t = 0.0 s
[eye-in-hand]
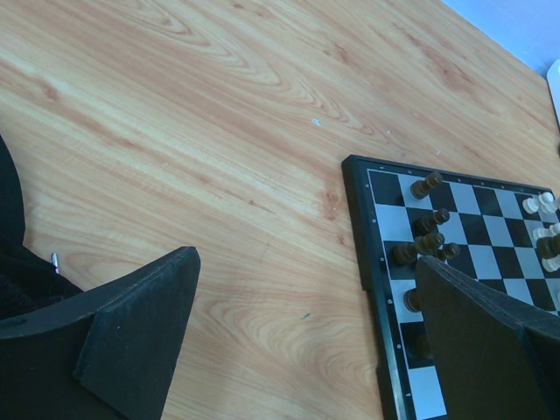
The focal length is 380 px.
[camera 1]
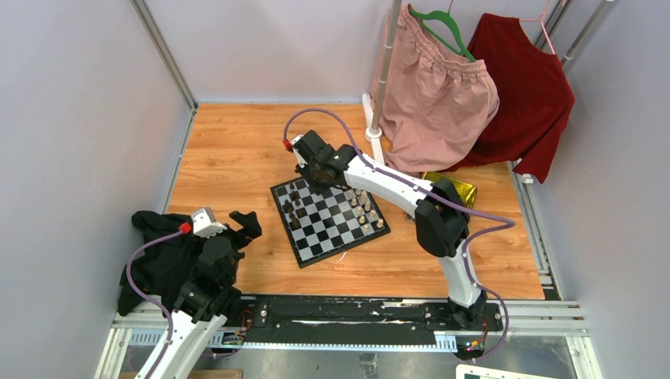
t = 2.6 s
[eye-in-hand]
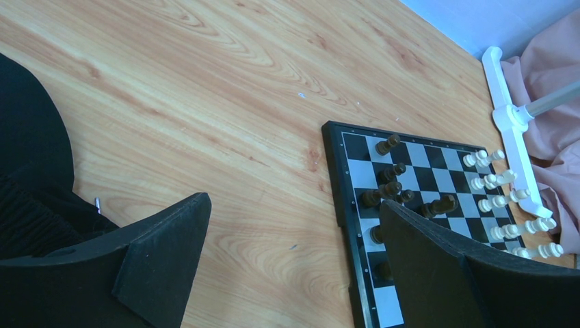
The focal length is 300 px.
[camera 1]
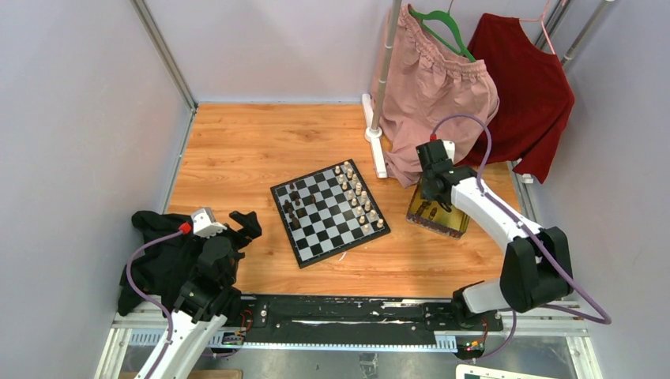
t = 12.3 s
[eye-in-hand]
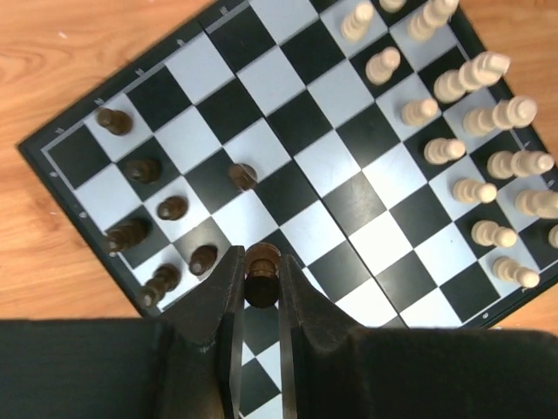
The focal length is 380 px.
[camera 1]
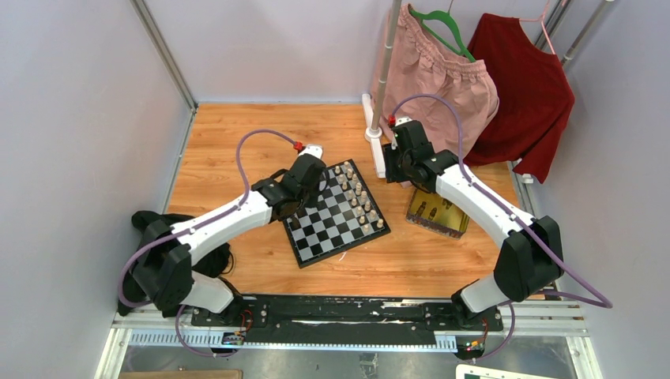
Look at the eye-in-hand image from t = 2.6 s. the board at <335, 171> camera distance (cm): 29.9
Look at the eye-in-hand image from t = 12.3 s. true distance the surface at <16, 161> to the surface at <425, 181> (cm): 27.5
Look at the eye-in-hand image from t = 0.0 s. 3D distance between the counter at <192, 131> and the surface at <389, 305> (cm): 19.2
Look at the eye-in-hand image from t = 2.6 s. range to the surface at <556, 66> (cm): 52.1
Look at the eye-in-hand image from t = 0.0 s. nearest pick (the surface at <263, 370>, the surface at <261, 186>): surface at <263, 370>
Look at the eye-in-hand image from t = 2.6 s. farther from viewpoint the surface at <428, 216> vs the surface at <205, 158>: surface at <428, 216>
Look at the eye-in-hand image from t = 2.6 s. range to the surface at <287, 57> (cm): 35.2
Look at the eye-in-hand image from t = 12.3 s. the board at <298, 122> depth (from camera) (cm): 24.0
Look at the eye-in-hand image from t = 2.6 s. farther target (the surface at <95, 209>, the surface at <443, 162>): surface at <443, 162>
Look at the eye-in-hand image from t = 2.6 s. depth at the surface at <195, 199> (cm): 13.1
